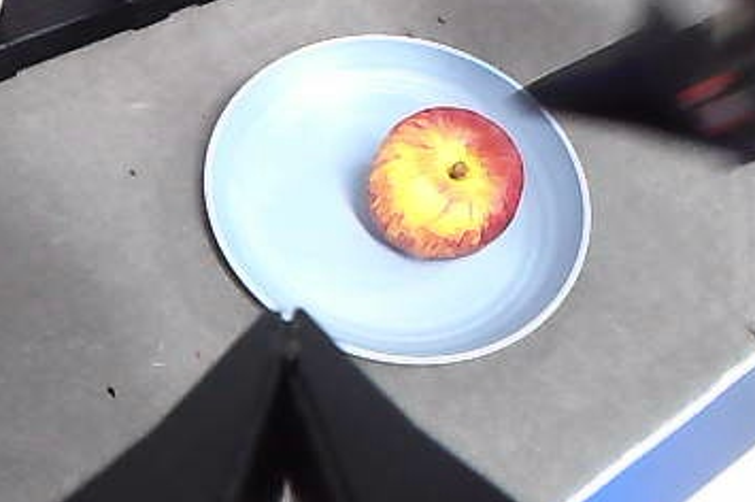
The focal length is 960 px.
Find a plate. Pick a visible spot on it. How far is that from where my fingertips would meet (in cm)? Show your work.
Where the fingertips would meet: pixel (291, 378), depth ≈ 12.3 cm
Plate: pixel (290, 196), depth ≈ 50.6 cm
Ahead = object depth − fingertip depth = 50.6 − 12.3 = 38.3 cm
Right of the fingertips ≈ 0.2 cm
Down from the fingertips ≈ -0.3 cm
Total distance = √(ahead² + right² + down²) = √(38.3² + 0.2² + (-0.3)²) = 38.3 cm
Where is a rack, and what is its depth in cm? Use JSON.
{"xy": [58, 7], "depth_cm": 56.4}
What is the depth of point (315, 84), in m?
0.547
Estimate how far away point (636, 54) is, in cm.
35.1
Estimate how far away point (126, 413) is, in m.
0.441
